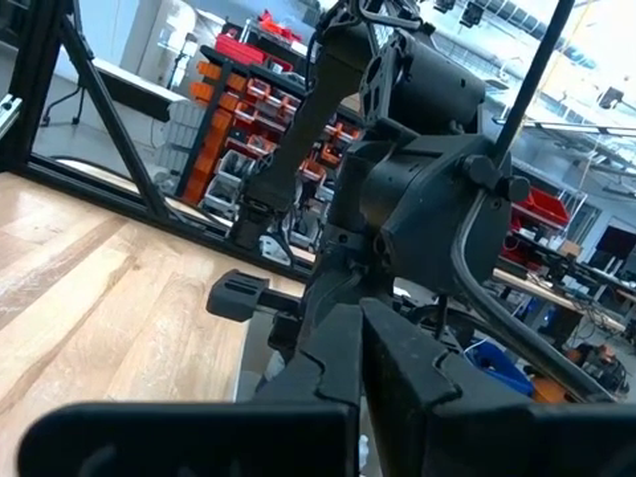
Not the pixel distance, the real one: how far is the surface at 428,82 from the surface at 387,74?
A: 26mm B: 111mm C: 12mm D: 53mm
A
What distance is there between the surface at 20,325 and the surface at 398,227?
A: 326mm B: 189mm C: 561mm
A
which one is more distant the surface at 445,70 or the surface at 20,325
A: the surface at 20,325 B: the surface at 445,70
A
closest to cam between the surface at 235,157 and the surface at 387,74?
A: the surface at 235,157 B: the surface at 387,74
B
